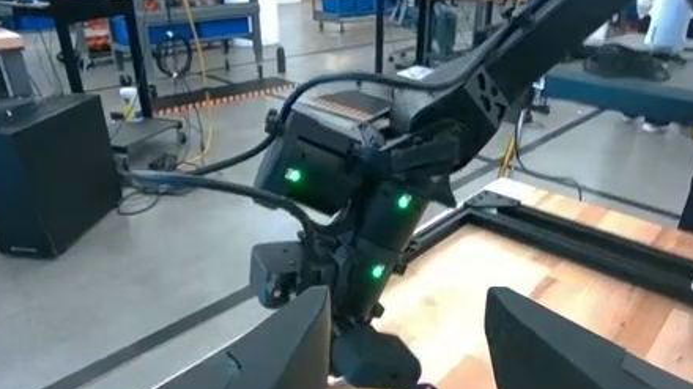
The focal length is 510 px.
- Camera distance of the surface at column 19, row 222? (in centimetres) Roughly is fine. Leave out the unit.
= 211
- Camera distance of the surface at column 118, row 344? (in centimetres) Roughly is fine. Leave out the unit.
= 170
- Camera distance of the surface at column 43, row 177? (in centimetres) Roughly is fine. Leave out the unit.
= 209
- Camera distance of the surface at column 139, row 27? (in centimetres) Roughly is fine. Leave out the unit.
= 330
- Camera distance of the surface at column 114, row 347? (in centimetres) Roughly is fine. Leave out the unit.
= 168
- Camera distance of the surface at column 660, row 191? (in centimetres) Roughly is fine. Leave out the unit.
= 273
